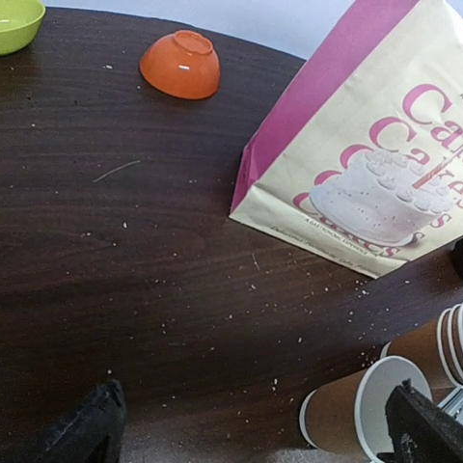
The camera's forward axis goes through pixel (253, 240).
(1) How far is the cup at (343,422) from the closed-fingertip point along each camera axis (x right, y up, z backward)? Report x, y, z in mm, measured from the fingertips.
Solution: 63, -75, -105
